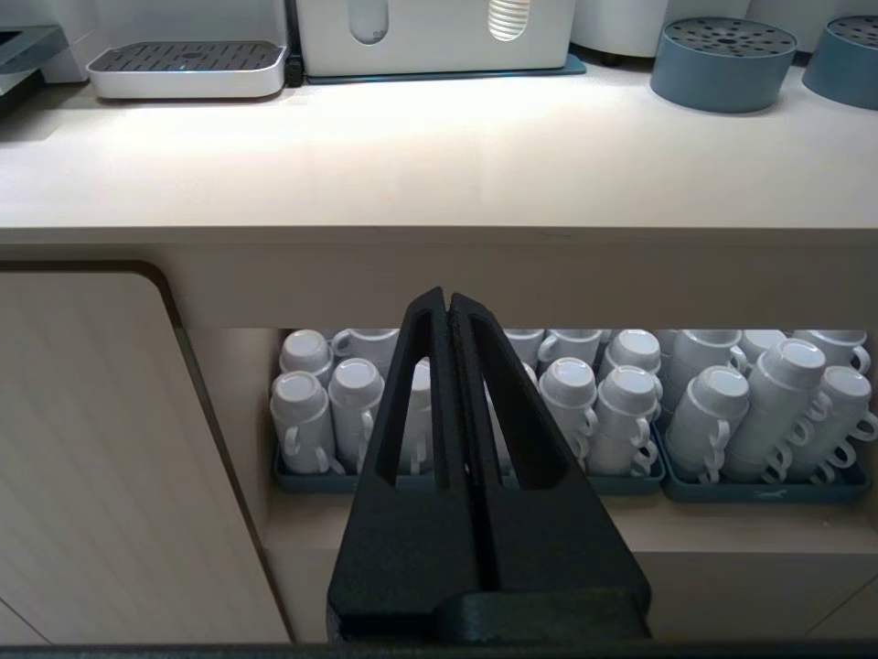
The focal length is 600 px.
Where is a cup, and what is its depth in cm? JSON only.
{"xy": [307, 355], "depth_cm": 79.8}
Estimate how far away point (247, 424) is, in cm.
69.6
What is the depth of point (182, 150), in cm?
51.8
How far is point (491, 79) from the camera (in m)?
0.630
